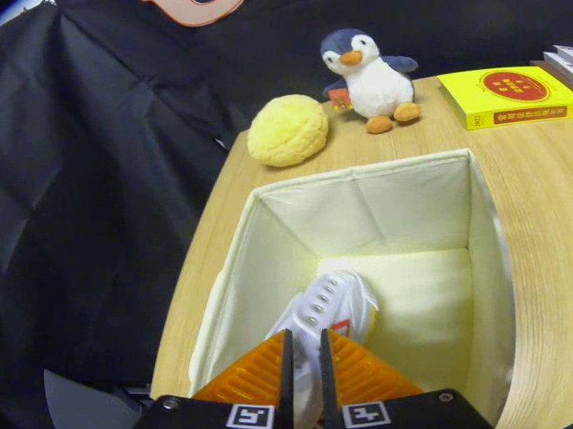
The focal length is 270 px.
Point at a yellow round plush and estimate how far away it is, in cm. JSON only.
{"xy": [290, 124], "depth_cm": 44.0}
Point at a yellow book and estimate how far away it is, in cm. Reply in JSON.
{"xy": [498, 95], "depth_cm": 32.1}
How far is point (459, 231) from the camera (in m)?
0.24
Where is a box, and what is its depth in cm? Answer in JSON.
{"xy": [394, 220], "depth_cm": 24.4}
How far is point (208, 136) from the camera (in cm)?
93.8
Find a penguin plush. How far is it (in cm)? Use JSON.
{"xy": [376, 81], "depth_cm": 39.1}
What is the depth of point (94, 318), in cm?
61.8
